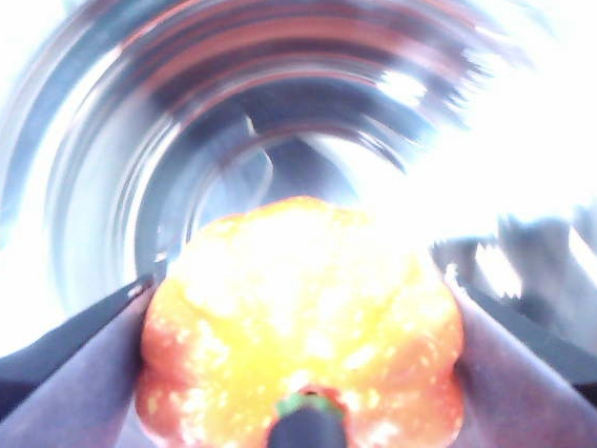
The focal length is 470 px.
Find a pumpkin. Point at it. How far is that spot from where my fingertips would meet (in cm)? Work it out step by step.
Where the fingertips would meet: at (299, 285), depth ≈ 13.4 cm
Pumpkin: at (302, 326), depth ≈ 9.8 cm
Ahead = object depth - fingertip depth = 9.8 - 13.4 = -3.6 cm
Right of the fingertips ≈ 0.1 cm
Down from the fingertips ≈ 0.2 cm
Distance = √(ahead² + right² + down²) = √((-3.6)² + 0.1² + 0.2²) = 3.6 cm
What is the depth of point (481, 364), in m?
0.112
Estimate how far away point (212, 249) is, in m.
0.107
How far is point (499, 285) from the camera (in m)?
0.218
